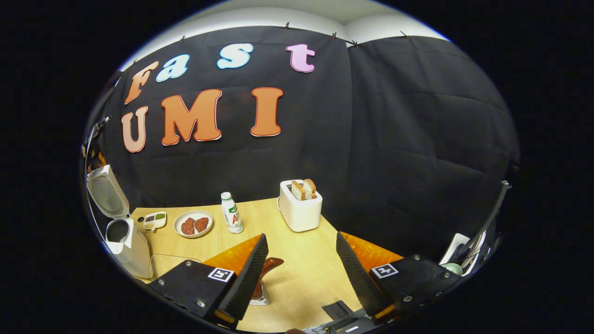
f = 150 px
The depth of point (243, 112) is 67.7 cm.
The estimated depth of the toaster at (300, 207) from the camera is 48.7 cm.
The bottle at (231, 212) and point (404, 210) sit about 79.2 cm from each other.
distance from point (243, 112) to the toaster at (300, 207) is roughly 58.4 cm
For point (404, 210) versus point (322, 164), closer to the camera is point (404, 210).
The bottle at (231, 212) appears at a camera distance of 47.4 cm.
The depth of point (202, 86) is 53.0 cm.
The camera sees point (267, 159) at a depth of 80.9 cm.
